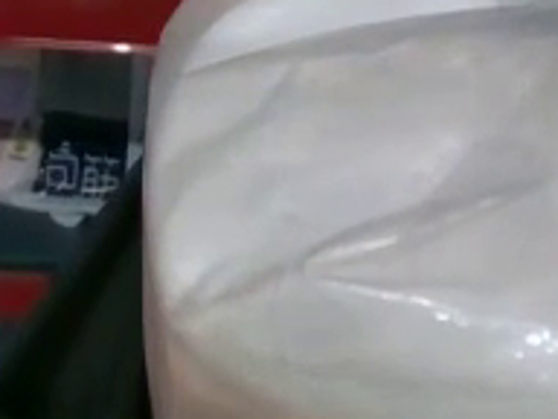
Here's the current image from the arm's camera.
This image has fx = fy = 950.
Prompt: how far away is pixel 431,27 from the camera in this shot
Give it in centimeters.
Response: approx. 8.7 centimeters

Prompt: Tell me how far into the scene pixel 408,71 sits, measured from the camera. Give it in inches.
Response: approx. 3.3 inches

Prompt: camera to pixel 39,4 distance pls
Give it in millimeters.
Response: approx. 343 millimeters

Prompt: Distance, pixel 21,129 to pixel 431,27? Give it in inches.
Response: approx. 26.7 inches

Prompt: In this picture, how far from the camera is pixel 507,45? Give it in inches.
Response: approx. 3.3 inches

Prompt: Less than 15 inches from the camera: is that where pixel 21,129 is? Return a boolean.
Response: false

